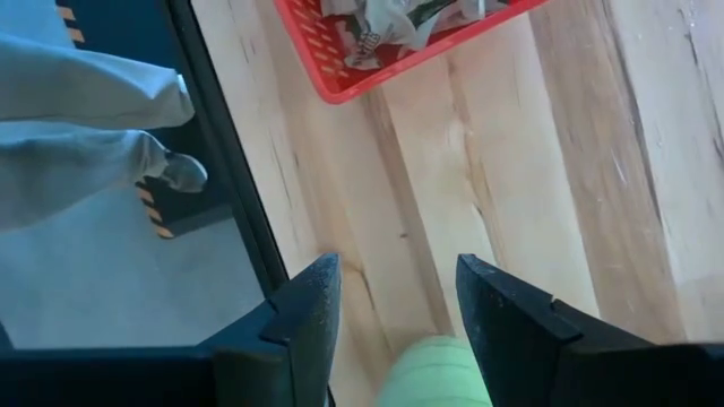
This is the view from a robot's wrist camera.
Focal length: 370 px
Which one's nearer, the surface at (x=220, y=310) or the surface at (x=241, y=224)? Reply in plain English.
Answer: The surface at (x=241, y=224) is the nearer one.
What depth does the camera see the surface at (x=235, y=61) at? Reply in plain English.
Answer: 221 mm from the camera.
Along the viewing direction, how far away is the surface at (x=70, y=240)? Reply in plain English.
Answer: It's roughly 1258 mm from the lens.
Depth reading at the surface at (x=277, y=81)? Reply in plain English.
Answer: Roughly 221 mm from the viewpoint.
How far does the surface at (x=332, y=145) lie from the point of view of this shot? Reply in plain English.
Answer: Roughly 224 mm.
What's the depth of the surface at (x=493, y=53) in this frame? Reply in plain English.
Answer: That's 204 mm.
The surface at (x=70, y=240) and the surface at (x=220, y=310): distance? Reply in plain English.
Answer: They're about 582 mm apart.
